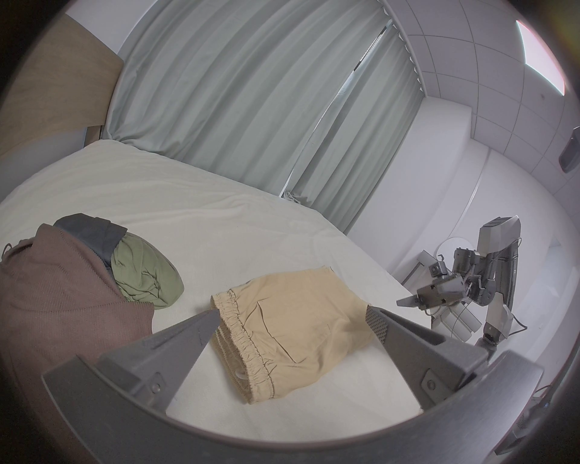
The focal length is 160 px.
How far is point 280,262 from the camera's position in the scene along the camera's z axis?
18.51 inches

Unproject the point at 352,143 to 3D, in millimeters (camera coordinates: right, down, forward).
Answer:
(667, -951, 1473)

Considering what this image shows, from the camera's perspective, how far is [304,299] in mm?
340

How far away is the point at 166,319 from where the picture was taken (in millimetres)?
175

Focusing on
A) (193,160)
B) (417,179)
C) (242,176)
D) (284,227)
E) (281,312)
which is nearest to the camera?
(281,312)

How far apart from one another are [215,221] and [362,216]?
2.14m

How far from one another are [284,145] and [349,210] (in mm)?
1315

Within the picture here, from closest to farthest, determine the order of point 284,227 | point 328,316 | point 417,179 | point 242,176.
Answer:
point 328,316 < point 284,227 < point 242,176 < point 417,179

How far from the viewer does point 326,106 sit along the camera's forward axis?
109.3 cm

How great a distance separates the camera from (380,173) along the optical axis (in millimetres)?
1922

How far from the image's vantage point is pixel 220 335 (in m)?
0.18

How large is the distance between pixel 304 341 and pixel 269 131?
4.070 ft

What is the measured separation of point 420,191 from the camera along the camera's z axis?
1692 millimetres

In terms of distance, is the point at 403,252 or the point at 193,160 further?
the point at 403,252

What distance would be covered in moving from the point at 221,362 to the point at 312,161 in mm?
1533

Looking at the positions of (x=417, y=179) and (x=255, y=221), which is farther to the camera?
(x=417, y=179)

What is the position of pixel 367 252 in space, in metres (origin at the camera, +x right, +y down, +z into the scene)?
(1.100, 0.286, 2.089)

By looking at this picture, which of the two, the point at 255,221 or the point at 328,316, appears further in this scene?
the point at 255,221

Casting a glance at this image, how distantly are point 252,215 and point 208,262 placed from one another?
386 mm

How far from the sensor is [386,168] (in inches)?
76.38

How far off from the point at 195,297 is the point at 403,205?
7.777 feet

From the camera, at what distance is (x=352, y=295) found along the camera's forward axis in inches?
19.10

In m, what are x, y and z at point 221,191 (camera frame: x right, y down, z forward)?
(-0.345, -0.205, 0.745)
